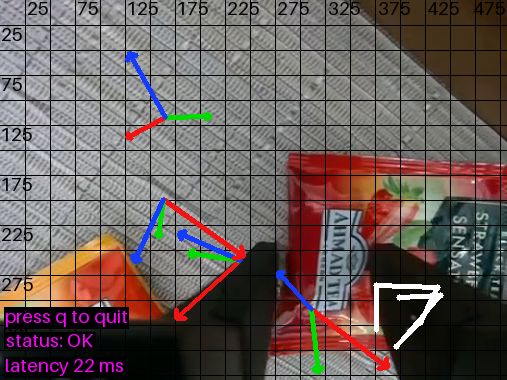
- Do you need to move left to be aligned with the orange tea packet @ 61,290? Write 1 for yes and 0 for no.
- 1
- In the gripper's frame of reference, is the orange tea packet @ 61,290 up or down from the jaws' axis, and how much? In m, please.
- 0.006 m down
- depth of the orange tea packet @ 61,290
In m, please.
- 0.100 m
